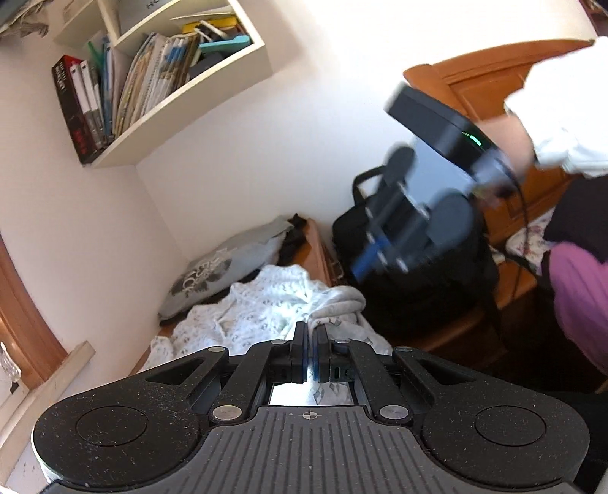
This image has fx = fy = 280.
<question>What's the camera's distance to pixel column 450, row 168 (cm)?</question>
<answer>Roughly 18 centimetres from the viewpoint.</answer>
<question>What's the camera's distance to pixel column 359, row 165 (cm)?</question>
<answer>Roughly 80 centimetres from the viewpoint.</answer>
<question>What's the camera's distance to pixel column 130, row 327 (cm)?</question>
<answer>Roughly 52 centimetres from the viewpoint.</answer>
